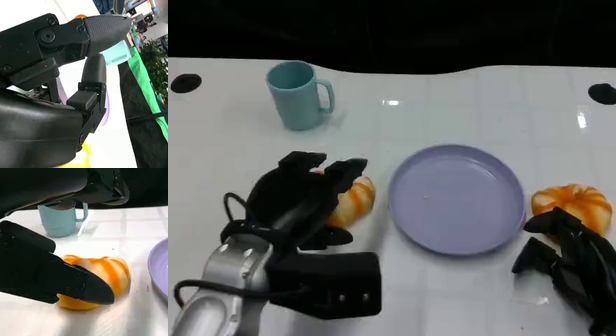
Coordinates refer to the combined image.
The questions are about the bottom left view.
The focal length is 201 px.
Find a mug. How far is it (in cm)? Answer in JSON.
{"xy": [60, 219], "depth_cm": 39.9}
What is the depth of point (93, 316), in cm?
22.5
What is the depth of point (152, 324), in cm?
20.9
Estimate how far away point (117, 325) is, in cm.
21.2
